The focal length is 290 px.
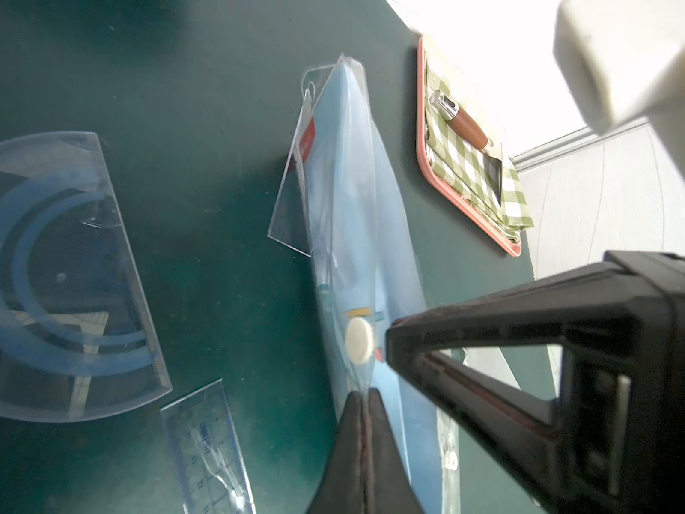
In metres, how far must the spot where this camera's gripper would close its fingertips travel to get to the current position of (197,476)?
0.083

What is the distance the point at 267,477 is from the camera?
14.6 cm

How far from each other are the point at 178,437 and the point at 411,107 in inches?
13.50

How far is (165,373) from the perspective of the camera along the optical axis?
0.417ft

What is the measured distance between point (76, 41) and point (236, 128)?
0.069 meters

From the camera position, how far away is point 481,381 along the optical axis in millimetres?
97

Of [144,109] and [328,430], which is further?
[328,430]

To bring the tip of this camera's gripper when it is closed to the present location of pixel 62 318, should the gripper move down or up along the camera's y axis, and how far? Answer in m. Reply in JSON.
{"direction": "up", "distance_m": 0.027}

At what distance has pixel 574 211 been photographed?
56.2cm

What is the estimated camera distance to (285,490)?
0.494 feet

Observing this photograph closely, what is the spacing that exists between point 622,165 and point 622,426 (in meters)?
0.690

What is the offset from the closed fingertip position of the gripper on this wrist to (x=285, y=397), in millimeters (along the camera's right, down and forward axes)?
(-37, 23, 63)

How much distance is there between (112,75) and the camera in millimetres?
133

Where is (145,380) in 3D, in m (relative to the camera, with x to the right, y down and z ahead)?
(-0.079, 0.046, 0.122)

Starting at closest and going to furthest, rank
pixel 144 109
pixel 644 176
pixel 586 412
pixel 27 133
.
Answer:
pixel 586 412 < pixel 27 133 < pixel 144 109 < pixel 644 176

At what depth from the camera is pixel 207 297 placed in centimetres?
14.3

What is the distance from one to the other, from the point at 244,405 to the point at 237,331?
3.3cm

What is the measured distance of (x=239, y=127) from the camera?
172 mm

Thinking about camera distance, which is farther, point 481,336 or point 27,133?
point 27,133

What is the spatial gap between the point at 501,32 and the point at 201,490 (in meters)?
0.547

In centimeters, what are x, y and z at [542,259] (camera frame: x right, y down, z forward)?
(42.8, 0.4, 58.8)

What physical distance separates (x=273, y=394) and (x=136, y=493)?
60mm

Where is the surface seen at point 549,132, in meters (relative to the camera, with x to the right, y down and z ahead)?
(0.438, -0.246, 0.572)

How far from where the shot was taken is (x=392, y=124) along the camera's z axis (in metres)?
0.290

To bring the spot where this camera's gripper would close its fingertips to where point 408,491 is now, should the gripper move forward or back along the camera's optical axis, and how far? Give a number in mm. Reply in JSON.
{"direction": "back", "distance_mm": 36}

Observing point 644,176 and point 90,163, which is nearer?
point 90,163

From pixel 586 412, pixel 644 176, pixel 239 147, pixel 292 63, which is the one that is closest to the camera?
pixel 586 412
